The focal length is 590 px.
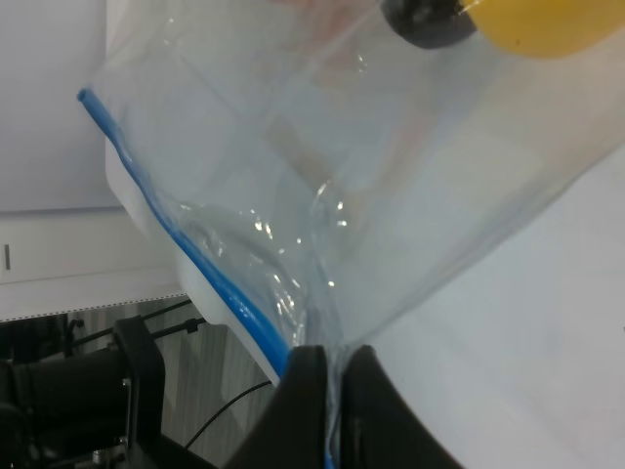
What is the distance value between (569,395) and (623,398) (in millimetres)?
11

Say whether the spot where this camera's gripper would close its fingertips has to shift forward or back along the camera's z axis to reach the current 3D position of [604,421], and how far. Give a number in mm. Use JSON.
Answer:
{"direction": "back", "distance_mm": 26}

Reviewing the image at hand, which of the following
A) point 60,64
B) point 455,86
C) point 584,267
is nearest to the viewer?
point 584,267

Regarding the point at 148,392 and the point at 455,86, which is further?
the point at 148,392

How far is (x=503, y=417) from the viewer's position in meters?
0.264

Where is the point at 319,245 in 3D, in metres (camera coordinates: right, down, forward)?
(0.006, 0.005, 0.375)

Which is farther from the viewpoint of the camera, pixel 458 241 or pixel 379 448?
pixel 458 241

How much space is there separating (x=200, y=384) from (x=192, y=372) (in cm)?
9.5

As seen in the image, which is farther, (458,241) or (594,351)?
(458,241)

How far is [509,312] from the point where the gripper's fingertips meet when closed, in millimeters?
156

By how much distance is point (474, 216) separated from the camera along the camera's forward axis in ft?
0.879

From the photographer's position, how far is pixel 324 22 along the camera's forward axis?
14.30 inches

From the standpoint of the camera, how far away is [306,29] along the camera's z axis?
380mm

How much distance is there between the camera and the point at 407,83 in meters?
0.304

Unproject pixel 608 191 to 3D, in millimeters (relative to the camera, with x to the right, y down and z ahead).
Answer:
(106, -16, 212)

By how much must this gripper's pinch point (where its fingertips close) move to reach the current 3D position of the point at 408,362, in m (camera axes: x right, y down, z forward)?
(0.048, 0.036, 0.196)

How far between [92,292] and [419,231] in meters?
1.279

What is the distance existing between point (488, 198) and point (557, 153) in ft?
0.124

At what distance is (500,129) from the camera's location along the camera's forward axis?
0.254 m

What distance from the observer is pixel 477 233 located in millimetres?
267

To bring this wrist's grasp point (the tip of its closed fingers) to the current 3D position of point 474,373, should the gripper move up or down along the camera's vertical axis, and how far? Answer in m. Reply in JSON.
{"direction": "down", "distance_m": 0.033}

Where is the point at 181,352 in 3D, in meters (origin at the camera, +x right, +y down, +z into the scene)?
(-0.613, 0.542, 2.801)

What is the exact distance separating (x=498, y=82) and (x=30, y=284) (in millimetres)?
1449

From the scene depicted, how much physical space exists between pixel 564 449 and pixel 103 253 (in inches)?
54.74

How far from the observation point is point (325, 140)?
37.1 centimetres

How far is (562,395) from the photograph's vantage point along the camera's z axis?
10.7 cm

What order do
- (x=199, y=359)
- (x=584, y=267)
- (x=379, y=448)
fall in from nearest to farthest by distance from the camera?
(x=379, y=448) < (x=584, y=267) < (x=199, y=359)
